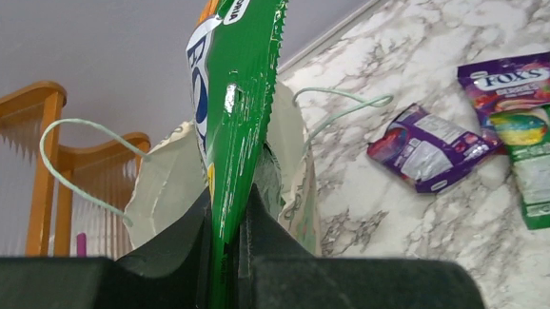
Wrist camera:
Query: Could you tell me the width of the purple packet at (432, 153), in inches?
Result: Something like 5 in.
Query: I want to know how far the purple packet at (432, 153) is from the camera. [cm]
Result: Looks like 53 cm.
